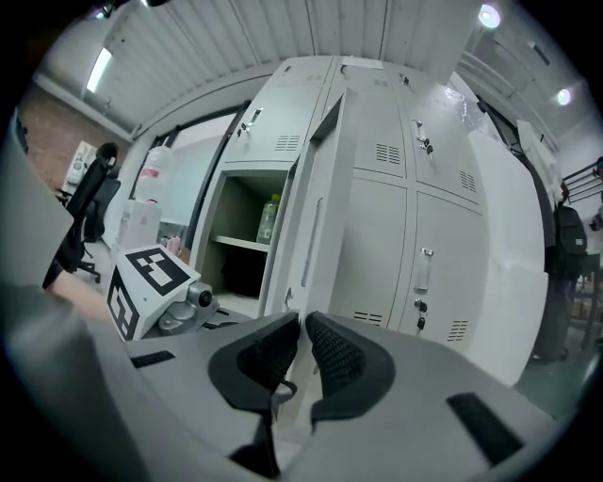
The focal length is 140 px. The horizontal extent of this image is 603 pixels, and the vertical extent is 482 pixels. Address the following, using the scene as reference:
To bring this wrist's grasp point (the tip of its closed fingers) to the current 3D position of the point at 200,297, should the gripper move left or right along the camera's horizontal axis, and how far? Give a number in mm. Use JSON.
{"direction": "left", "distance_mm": 101}

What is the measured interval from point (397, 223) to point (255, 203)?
558 millimetres

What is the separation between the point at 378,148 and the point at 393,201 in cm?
16.9

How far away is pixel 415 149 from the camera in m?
0.311

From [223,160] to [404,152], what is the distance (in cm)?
56.9

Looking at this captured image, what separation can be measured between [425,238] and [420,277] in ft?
0.306

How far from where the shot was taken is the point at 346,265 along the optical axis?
1.010ft

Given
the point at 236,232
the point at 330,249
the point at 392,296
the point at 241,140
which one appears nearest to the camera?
the point at 330,249

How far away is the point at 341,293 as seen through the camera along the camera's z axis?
30.2cm

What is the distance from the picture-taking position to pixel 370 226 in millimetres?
309

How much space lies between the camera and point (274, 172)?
0.388 metres

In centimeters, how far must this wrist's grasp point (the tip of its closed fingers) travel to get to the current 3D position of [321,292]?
2.6

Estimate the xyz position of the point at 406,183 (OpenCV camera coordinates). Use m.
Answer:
(0.263, -0.161, 0.305)

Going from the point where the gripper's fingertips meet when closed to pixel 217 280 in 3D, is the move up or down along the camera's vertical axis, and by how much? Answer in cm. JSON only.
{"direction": "down", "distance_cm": 8.0}

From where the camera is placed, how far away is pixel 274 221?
1.580 feet

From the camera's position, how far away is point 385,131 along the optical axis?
1.086 feet

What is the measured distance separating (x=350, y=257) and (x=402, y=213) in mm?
171

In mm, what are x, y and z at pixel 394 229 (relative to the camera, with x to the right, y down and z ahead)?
(208, -37, 299)

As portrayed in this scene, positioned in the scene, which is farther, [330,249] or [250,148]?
[250,148]

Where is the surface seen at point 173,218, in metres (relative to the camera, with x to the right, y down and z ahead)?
(-1.710, -0.345, 1.465)

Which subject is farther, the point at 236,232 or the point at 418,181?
the point at 236,232

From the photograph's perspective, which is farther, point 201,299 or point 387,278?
point 387,278

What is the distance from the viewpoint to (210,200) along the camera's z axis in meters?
0.392

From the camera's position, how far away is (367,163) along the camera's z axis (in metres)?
0.328

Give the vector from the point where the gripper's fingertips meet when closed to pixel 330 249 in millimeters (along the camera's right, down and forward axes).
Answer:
(27, -49, 5)

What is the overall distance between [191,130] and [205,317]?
3268 mm

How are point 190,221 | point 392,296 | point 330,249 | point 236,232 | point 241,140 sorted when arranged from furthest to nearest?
1. point 190,221
2. point 236,232
3. point 241,140
4. point 392,296
5. point 330,249
